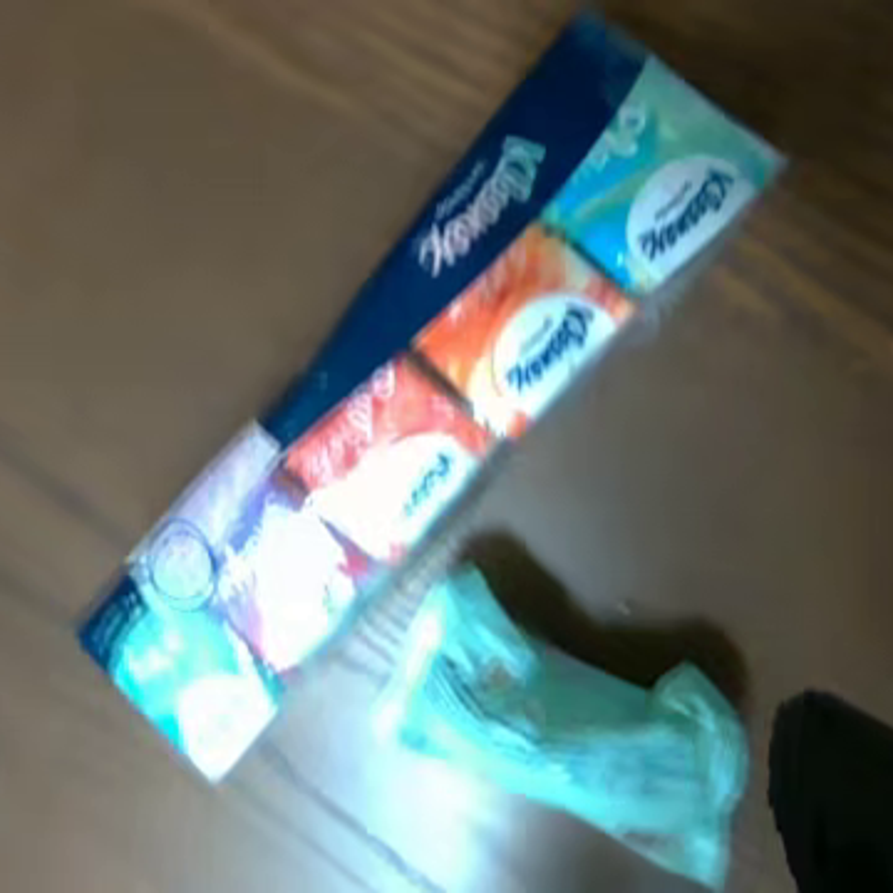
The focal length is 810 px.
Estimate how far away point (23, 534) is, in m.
0.352
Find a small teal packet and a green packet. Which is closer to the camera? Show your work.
Small teal packet: at (673, 172), depth ≈ 22.0 cm
Green packet: at (623, 755), depth ≈ 24.8 cm
Comparison: 22.0 < 24.8
Closer: small teal packet
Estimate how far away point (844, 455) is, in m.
0.268
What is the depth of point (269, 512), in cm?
25.6
